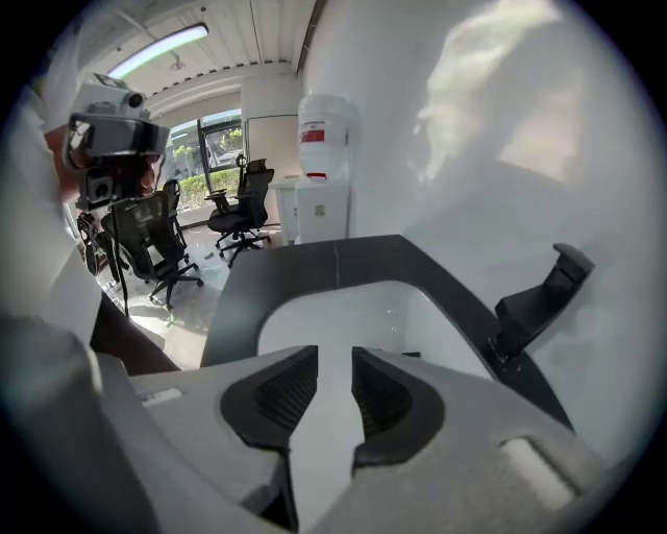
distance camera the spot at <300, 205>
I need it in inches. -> I'd estimate 31.5 in.
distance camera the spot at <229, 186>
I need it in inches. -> I'd estimate 113.2 in.
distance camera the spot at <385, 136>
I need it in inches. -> I'd estimate 17.5 in.
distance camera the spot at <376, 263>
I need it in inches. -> I'd estimate 13.8 in.
